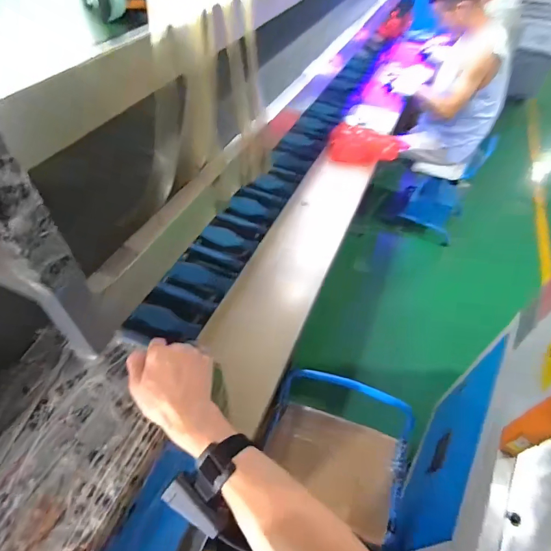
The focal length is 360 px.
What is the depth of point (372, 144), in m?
1.502
